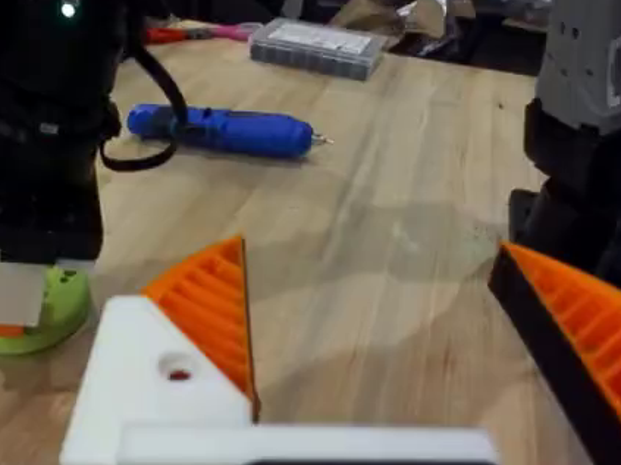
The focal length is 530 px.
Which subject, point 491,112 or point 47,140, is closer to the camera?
point 47,140

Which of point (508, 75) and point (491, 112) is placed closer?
point (491, 112)

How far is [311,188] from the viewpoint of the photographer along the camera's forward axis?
0.56 m

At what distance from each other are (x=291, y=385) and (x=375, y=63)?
60.8cm

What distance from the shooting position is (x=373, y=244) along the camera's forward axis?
49.7 centimetres

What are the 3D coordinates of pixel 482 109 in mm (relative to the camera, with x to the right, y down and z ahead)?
(238, -173, 786)

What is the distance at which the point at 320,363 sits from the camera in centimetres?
37.6

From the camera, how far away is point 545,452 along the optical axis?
1.140 ft

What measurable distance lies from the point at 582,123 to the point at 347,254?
0.20m

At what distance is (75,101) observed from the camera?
9.14 inches

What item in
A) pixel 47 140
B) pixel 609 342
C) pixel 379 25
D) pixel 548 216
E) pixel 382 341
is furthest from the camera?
pixel 379 25

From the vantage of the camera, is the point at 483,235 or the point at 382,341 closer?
the point at 382,341

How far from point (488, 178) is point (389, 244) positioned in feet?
0.62

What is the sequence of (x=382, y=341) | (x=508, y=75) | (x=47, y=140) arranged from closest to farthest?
(x=47, y=140), (x=382, y=341), (x=508, y=75)

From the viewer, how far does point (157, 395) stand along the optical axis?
103mm

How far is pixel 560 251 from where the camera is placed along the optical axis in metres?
0.47

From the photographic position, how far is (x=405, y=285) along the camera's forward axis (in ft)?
1.50

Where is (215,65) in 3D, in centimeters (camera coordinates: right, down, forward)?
(-14.5, -25.4, 80.2)

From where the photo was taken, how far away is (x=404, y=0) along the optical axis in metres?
1.67

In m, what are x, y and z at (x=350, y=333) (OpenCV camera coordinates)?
(0.029, 0.075, 0.402)

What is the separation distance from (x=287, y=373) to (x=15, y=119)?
0.761 feet

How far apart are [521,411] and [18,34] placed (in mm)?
365

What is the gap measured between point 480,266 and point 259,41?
0.51m
